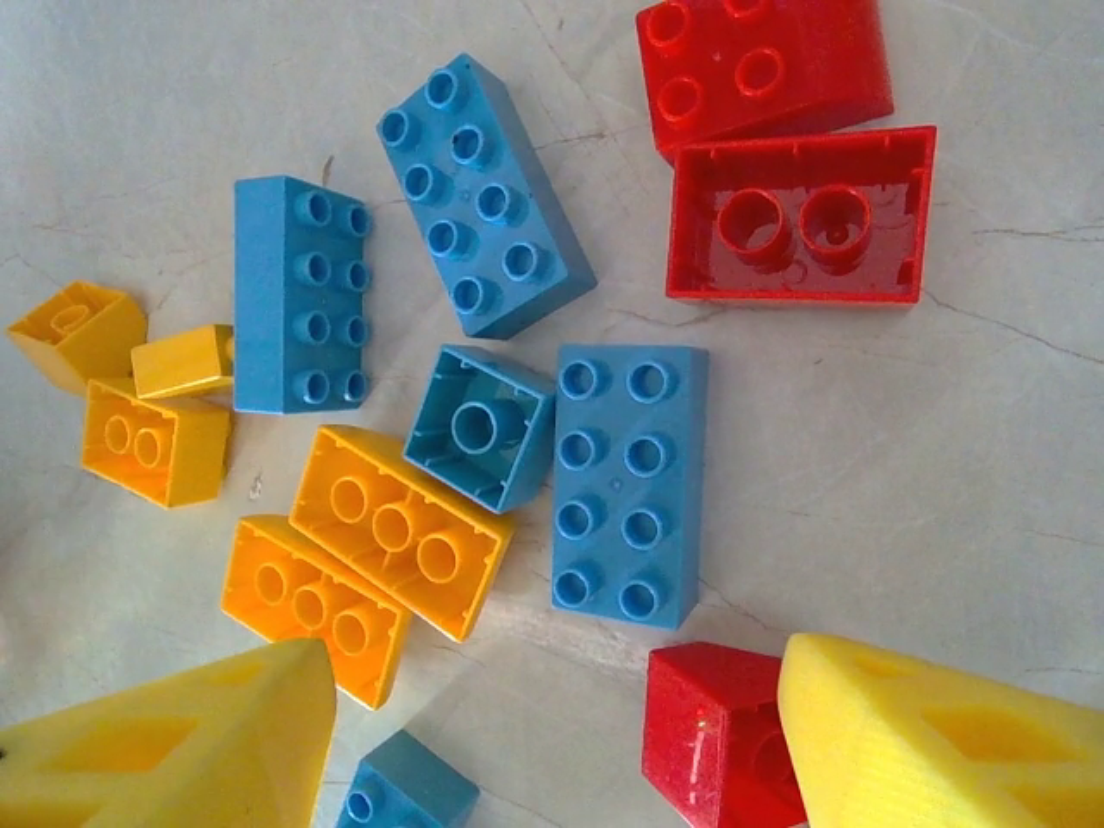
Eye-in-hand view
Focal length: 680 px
[request] Teleop here, how wide is the blue brick near (511,263) so I can set the jaws (centimetres)?
[reply] ~3.5cm
[request] If you measured the blue brick near (511,263) with a tape, what would you get along its longest side (centimetres)?
[reply] ~6.3cm
[request] Distance between the red plastic studded brick near (733,68) and the red lego near (818,216) please
Give it in centimetres.
[reply] ~3.5cm
[request] The red lego near (818,216) vs the blue brick near (511,263), which is nearer the lens?
[reply] The red lego
